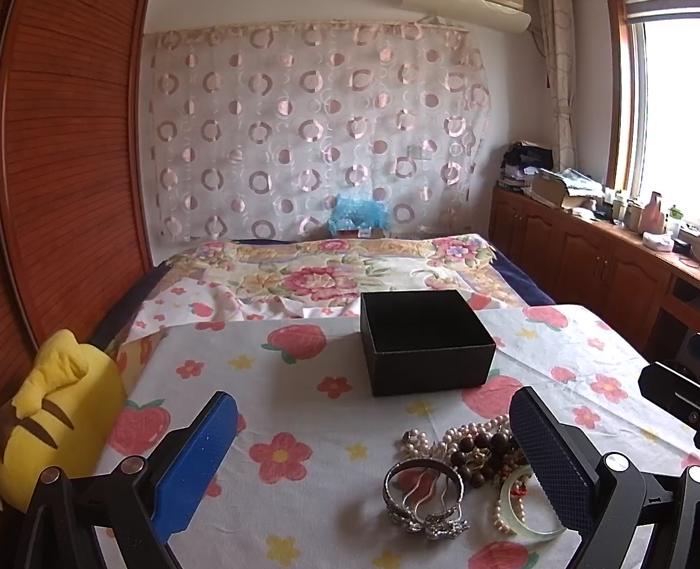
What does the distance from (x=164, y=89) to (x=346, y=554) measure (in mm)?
2437

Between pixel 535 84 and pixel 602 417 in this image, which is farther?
pixel 535 84

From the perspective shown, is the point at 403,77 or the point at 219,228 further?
the point at 219,228

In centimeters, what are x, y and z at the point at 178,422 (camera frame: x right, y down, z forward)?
(-17.6, 13.7, 29.1)

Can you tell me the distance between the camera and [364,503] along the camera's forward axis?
0.734 ft

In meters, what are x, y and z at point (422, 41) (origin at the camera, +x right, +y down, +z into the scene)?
(0.443, -1.605, 1.770)

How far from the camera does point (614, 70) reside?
4.159 feet

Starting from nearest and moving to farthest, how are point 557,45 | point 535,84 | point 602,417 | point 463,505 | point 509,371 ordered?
point 463,505, point 602,417, point 509,371, point 557,45, point 535,84

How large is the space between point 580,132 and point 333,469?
2429 millimetres

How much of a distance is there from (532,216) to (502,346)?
5.814 ft

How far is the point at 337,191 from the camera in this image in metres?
2.181

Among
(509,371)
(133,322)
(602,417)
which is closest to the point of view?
(602,417)

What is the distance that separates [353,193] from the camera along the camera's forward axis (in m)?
2.205

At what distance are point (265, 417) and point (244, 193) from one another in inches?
79.11

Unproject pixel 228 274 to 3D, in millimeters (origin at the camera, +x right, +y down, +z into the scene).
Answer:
(-471, -40, 1256)

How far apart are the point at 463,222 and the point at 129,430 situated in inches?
93.46

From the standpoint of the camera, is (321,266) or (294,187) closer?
(321,266)

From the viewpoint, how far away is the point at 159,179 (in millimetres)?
1945

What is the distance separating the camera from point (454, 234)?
2.343 m

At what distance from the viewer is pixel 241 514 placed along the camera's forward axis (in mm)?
209

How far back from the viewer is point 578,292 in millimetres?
1470

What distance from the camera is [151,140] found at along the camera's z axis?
1825mm

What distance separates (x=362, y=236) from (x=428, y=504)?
188.5cm
